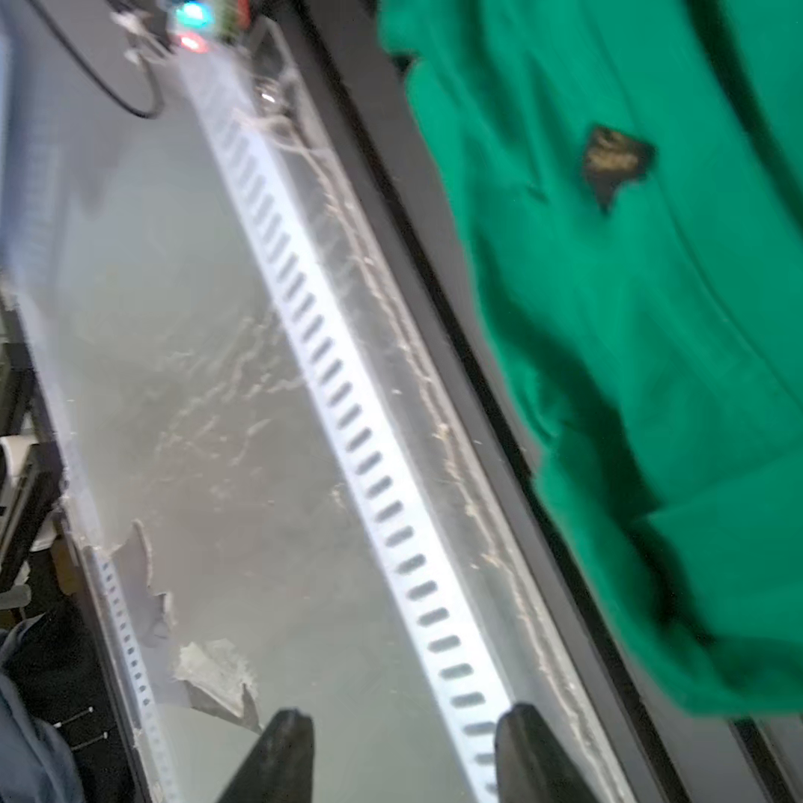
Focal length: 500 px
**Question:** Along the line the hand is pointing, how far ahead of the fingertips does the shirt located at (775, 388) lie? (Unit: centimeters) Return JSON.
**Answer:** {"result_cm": 3.1}

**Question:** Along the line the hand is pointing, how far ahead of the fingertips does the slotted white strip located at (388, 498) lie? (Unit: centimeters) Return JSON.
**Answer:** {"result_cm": 12.1}

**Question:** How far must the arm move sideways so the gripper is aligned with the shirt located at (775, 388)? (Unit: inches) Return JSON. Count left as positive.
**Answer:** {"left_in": -2.8}

